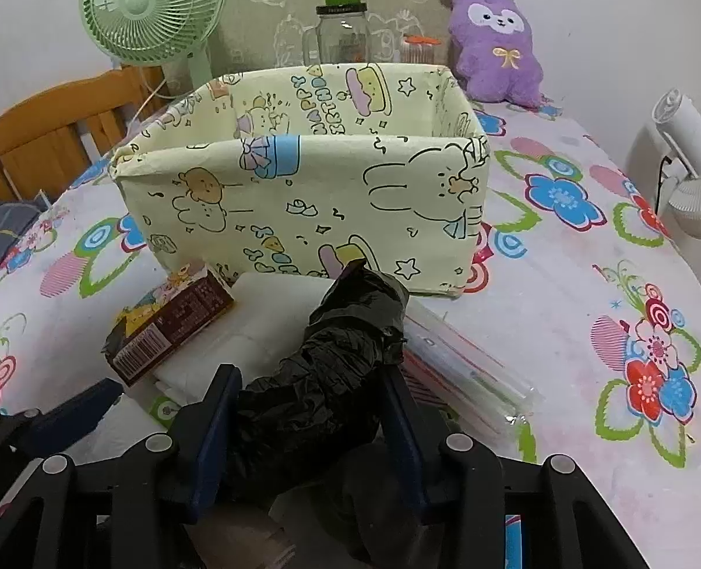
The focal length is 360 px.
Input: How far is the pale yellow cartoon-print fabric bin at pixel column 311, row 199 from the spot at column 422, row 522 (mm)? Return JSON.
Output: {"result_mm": 140}
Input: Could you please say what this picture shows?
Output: The picture shows a robotic gripper at a black plastic bundle in front of a cartoon-print bin on a flower-patterned tablecloth.
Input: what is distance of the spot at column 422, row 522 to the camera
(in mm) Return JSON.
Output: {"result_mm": 66}
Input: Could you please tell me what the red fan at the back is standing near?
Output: The fan is actually light green, and it stands near a wooden chair back.
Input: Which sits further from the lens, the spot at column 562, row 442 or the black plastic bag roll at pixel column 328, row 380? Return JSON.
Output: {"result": "spot at column 562, row 442"}
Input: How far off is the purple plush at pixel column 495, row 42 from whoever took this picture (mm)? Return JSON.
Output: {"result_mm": 401}
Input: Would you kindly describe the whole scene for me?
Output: A black gripper is at a crumpled black plastic item above a table covered with a white floral cloth. Just beyond it are a small brown package, some white material, a clear plastic packet and a pale yellow bin with cartoon prints. A green fan, a glass jar and a purple plush toy are in the background.
